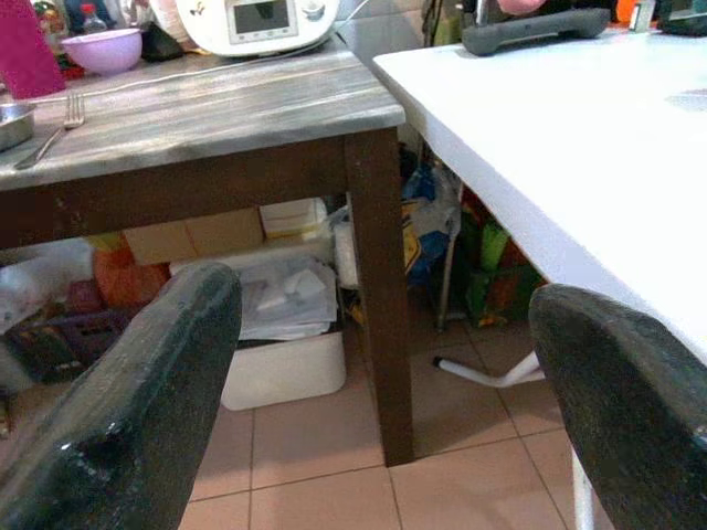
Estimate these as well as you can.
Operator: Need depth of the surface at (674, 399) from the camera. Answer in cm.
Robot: 6.2 centimeters
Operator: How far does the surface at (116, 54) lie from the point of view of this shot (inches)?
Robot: 32.6 inches
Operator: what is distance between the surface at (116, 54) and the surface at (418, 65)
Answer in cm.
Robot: 57.0 centimeters
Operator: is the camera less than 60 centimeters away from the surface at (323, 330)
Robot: no
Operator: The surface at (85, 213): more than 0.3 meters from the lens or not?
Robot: yes
